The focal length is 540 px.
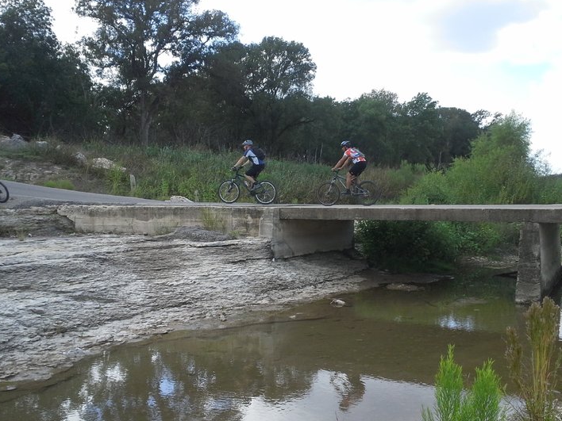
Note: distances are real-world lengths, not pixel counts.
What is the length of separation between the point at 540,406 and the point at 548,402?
15 centimetres

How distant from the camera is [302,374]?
7358 millimetres

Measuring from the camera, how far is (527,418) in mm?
4293

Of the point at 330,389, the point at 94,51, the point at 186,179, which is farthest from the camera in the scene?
the point at 94,51

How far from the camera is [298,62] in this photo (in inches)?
1771

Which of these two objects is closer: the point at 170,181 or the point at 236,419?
the point at 236,419

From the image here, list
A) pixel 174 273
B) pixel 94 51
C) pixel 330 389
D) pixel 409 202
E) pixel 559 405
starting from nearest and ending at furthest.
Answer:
pixel 559 405 < pixel 330 389 < pixel 174 273 < pixel 409 202 < pixel 94 51

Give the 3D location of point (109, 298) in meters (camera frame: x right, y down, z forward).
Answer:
(-3.15, 1.62, 9.93)

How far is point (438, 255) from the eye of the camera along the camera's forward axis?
53.0 feet

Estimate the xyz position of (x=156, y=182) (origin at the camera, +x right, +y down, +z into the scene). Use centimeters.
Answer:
(-524, -117, 2266)

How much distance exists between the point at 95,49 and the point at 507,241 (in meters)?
30.5

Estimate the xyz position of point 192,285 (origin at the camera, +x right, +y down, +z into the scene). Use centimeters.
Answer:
(-182, 155, 1106)

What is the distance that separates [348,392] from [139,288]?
5.29m

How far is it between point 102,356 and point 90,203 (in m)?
6.86

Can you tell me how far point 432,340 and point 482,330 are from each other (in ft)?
4.19

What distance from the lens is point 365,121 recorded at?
5580 centimetres

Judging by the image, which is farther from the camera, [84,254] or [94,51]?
[94,51]

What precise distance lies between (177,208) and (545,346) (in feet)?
34.2

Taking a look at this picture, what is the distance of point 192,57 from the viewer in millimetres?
39067

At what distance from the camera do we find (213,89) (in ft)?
137

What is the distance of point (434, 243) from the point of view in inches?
627

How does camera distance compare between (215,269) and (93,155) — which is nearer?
(215,269)

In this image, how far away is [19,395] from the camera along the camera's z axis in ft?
21.6
